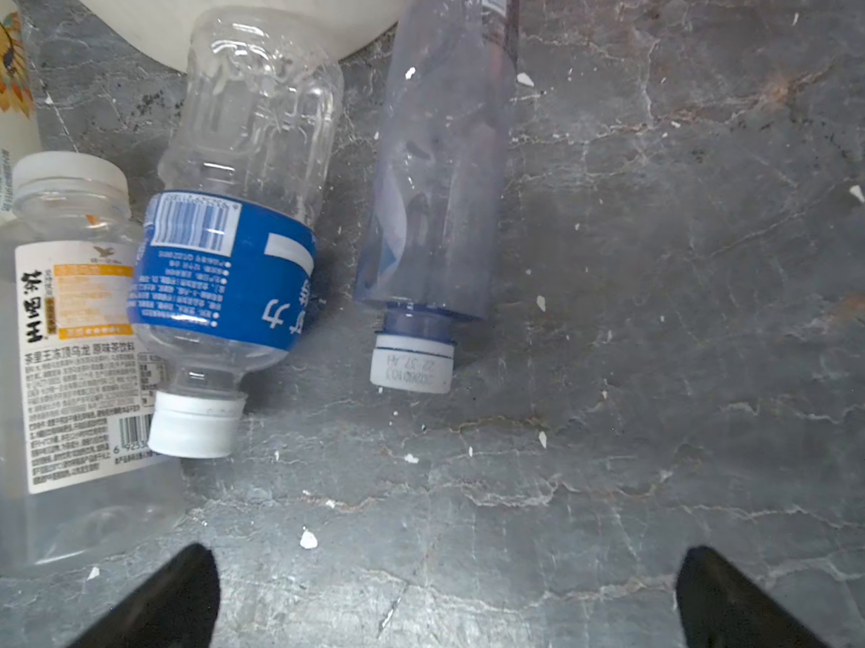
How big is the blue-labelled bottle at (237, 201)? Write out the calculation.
Real size ≈ 16.5 cm
Edges: (189, 456), (273, 11)
Apparent size = √((273 − 189)² + (456 − 11)²) = 453 px
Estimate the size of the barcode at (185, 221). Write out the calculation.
Real size ≈ 2.9 cm
Edges: (154, 217), (236, 229)
Apparent size = √((236 − 154)² + (229 − 217)²) = 83 px
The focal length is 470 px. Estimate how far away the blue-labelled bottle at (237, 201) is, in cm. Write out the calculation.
Distance from the camera = focal length × real size / apparent size = 470 × 16.5 / 453 = 17.1 cm
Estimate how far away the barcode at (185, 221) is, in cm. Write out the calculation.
Distance from the camera = focal length × real size / apparent size = 470 × 2.9 / 83 = 16.4 cm
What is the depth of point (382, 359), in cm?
17.8
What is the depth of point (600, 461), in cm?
20.6
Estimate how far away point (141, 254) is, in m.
0.170
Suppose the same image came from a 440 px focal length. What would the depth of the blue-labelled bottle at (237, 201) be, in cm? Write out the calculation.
Distance from the camera = focal length × real size / apparent size = 440 × 16.5 / 453 = 16.0 cm
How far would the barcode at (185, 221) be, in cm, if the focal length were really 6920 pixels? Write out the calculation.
Distance from the camera = focal length × real size / apparent size = 6920 × 2.9 / 83 = 241.8 cm
